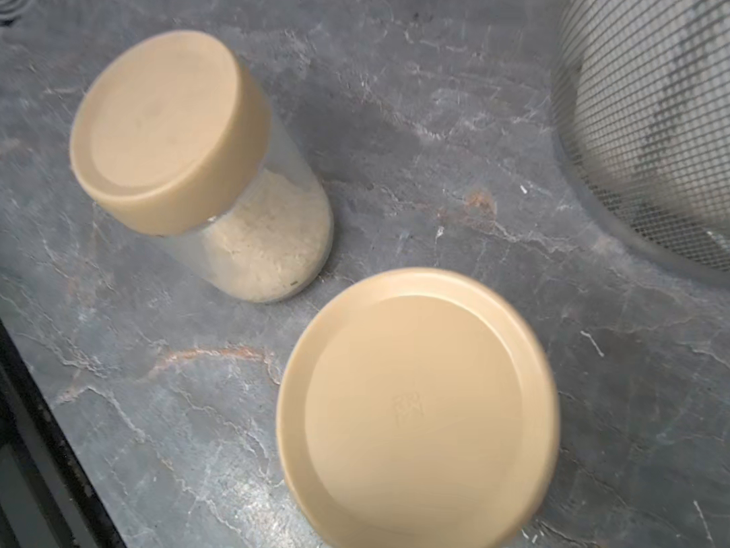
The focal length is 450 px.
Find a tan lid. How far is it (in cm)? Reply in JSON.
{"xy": [169, 138], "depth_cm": 18.0}
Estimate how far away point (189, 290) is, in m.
0.295
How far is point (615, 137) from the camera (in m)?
0.191
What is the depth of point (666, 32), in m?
0.137
